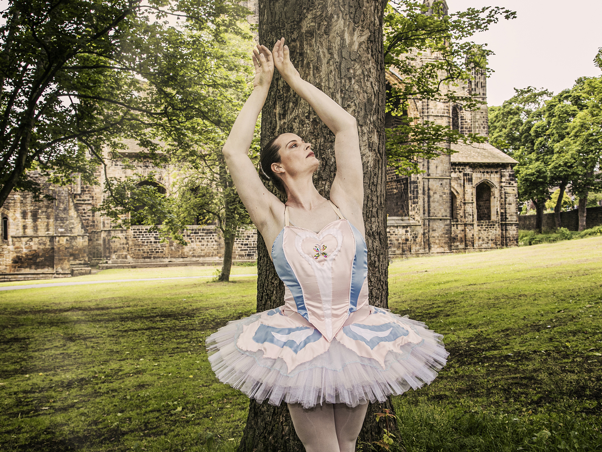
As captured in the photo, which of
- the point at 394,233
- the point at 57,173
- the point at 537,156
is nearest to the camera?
the point at 57,173

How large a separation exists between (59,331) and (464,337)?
9.47 m

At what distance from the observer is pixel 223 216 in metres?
18.3

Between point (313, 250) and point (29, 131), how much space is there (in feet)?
40.5

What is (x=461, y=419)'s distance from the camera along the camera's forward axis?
3704 mm

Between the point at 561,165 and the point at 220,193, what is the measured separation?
30.9m

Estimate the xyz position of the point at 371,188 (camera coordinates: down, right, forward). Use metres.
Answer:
(-0.28, 0.53, 3.18)

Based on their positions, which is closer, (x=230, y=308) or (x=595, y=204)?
(x=230, y=308)

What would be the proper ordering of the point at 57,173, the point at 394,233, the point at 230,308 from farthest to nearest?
the point at 394,233, the point at 57,173, the point at 230,308

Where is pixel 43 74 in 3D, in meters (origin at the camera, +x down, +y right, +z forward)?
(-3.88, -6.60, 10.98)

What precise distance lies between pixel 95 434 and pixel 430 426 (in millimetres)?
3480

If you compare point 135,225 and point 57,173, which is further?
point 135,225

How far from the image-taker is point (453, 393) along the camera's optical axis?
5151 mm

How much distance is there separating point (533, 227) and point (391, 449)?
151 feet

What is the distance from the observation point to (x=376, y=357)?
6.57ft

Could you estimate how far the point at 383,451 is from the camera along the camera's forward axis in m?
3.03

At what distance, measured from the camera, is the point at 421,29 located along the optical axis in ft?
32.8

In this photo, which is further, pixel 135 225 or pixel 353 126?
pixel 135 225

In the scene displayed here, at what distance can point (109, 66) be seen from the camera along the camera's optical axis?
1125 centimetres

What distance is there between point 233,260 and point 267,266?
91.1ft

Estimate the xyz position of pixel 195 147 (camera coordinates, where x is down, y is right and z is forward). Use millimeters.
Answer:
(-3450, -4625, 18701)

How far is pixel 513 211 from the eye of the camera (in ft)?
107

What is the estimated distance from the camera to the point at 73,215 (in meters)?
28.6
